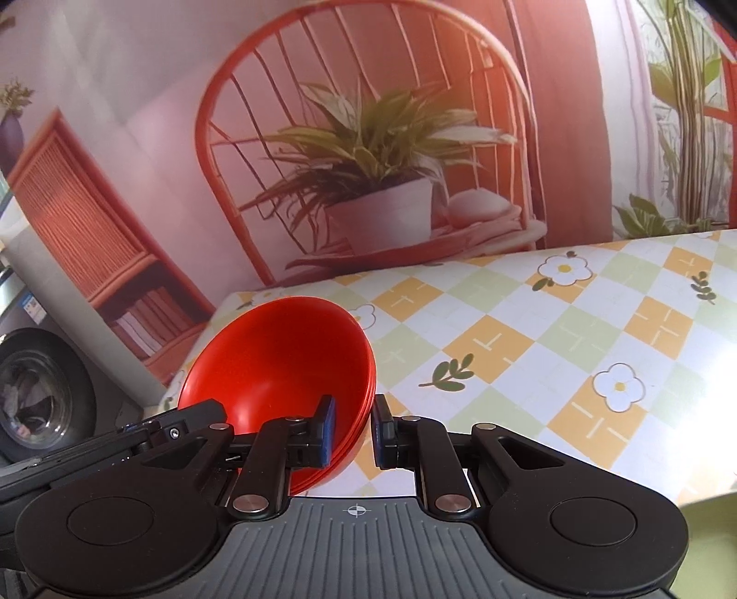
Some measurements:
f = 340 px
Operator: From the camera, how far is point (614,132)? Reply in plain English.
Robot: Somewhere near 30 centimeters.
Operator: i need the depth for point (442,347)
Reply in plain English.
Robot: About 29 centimeters.
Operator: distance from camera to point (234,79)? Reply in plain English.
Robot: Estimated at 29 centimeters.
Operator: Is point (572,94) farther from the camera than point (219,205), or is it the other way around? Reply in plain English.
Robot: It would be point (219,205).
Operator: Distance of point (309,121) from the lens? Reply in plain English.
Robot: That's 35 centimeters.
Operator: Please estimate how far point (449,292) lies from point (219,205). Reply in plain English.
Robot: I get 32 centimeters.
